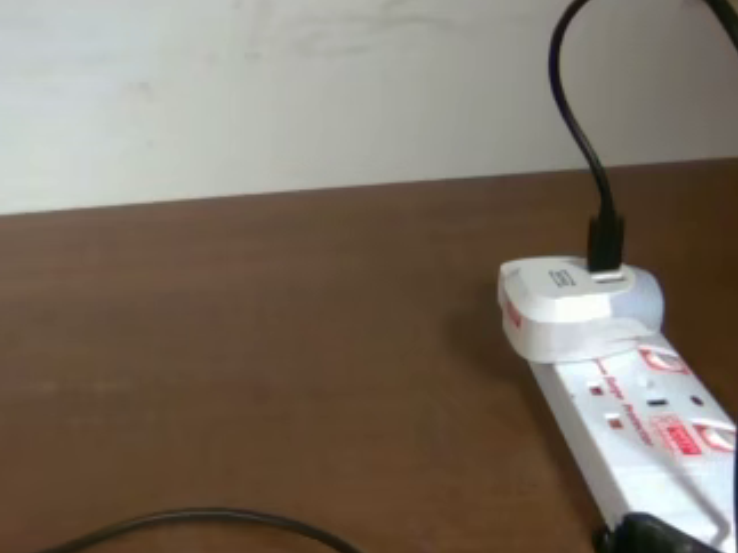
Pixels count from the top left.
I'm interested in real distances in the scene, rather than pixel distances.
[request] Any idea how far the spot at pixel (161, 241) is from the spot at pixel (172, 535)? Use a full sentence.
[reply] Measured point to point, the spot at pixel (161, 241) and the spot at pixel (172, 535) are 29cm apart.
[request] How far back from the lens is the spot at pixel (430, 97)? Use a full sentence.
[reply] In this image, the depth of the spot at pixel (430, 97) is roughly 60cm.
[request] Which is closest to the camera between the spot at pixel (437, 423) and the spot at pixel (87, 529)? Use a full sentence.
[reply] The nearer to the camera, of the spot at pixel (437, 423) and the spot at pixel (87, 529), is the spot at pixel (87, 529).
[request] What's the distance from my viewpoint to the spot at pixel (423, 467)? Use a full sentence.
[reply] The estimated depth of the spot at pixel (423, 467) from the camera is 34cm.
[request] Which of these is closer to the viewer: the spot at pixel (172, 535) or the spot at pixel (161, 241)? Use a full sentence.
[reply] Of the two, the spot at pixel (172, 535) and the spot at pixel (161, 241), the one nearest the camera is the spot at pixel (172, 535).
